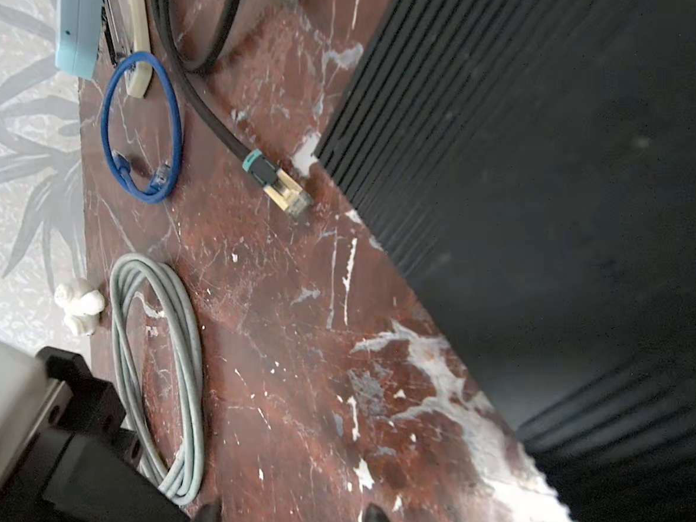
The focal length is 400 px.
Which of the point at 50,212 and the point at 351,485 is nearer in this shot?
the point at 351,485

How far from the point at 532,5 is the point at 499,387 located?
69 mm

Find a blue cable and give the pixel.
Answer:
[143, 134]

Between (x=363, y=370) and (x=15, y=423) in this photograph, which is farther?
(x=363, y=370)

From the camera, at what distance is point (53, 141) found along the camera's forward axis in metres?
0.581

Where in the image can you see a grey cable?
(190, 367)

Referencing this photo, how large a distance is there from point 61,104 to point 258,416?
0.633 metres

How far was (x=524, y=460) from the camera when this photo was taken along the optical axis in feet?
0.365

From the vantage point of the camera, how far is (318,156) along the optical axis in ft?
0.412

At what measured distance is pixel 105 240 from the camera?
1.518 ft

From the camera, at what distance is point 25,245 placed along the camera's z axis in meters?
0.560

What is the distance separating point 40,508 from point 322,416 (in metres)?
0.105

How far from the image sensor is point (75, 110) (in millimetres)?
598

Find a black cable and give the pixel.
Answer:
(208, 113)

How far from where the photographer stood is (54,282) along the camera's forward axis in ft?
1.938

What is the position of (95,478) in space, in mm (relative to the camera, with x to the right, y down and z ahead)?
(-74, 60, 102)

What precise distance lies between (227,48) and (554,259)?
20.7cm

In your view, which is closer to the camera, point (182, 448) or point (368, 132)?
point (368, 132)

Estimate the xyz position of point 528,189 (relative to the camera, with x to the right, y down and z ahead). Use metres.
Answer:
(0.034, -0.012, 0.084)

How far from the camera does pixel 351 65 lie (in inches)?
6.13
